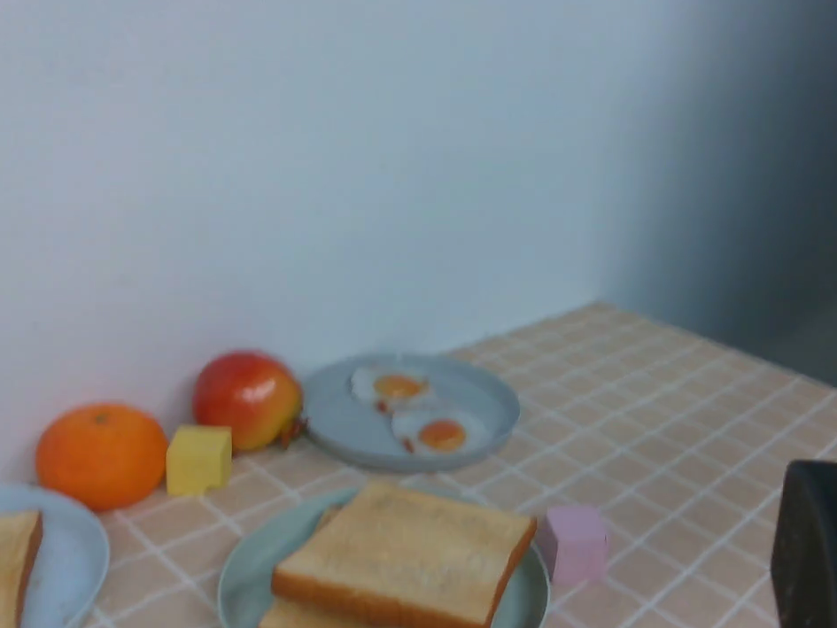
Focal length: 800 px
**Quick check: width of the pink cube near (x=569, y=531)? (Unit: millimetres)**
roughly 43 millimetres

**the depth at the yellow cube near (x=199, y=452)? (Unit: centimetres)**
roughly 54 centimetres

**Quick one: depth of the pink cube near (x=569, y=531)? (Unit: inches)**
roughly 20 inches

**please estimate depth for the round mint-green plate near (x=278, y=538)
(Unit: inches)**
roughly 20 inches

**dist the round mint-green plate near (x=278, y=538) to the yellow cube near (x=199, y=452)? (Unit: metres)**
roughly 0.09 metres

